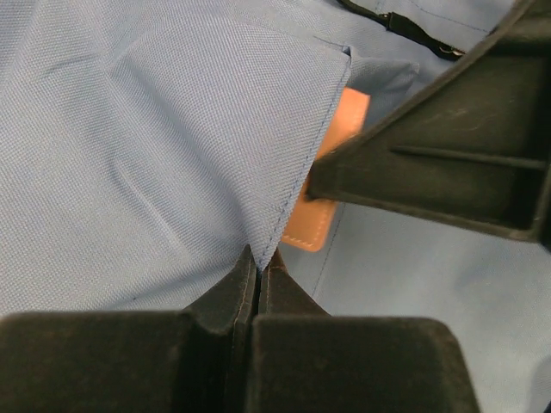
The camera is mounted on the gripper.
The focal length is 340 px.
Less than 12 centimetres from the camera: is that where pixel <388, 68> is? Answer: no
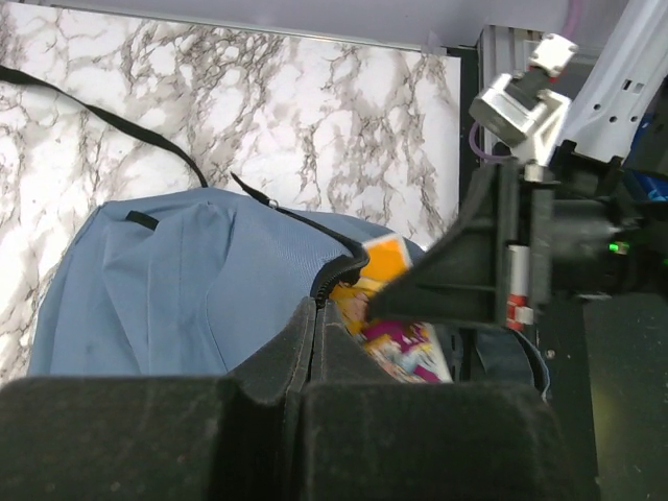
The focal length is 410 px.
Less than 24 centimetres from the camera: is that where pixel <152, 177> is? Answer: no
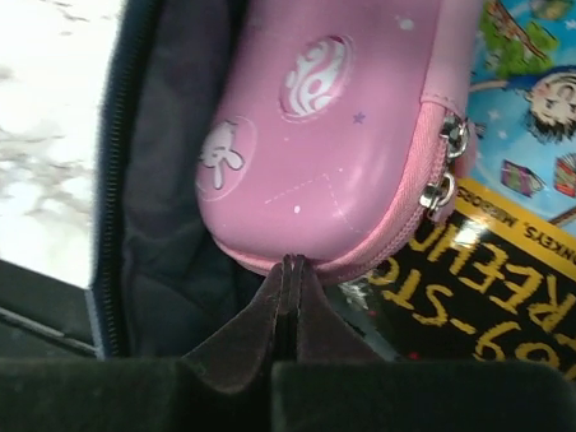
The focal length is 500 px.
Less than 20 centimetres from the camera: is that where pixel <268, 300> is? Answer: yes
